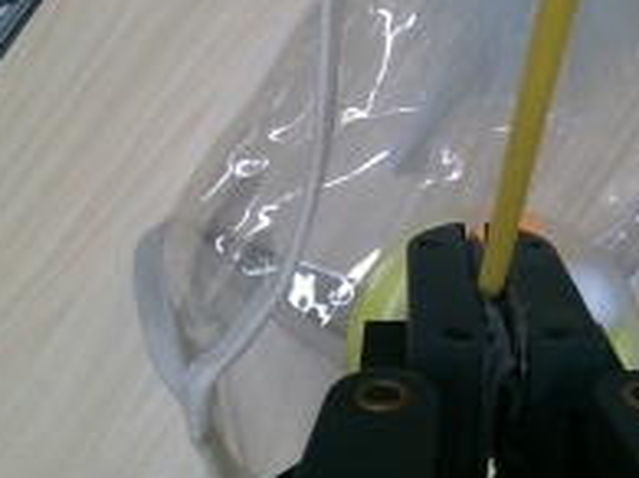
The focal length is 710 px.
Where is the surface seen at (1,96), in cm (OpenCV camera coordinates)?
(-16.9, -7.7, 40.9)

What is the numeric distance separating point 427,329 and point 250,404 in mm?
272

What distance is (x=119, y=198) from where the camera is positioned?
1.252ft

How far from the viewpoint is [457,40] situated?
13.48 inches

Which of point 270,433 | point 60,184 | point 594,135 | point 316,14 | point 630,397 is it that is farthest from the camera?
point 60,184

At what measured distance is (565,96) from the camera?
326 millimetres

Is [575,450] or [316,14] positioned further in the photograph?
[316,14]

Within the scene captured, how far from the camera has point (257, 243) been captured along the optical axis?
1.165ft

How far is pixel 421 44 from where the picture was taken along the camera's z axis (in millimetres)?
347

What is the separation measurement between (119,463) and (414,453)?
329 millimetres

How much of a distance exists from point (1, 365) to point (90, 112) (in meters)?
0.138

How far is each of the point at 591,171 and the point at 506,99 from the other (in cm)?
5.3

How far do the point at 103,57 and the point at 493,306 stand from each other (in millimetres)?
340

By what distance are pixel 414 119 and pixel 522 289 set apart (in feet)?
0.843

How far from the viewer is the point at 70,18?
404mm

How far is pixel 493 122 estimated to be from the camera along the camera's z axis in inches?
13.12

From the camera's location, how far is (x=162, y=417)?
360 mm

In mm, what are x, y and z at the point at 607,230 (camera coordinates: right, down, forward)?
(132, -4, 312)

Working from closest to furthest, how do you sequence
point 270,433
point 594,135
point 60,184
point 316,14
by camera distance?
point 594,135, point 270,433, point 316,14, point 60,184

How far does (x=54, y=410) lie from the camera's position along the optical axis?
0.376 m

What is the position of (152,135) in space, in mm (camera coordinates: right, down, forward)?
(-84, -53, 381)

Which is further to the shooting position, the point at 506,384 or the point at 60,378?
the point at 60,378

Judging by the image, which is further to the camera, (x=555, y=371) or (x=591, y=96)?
(x=591, y=96)
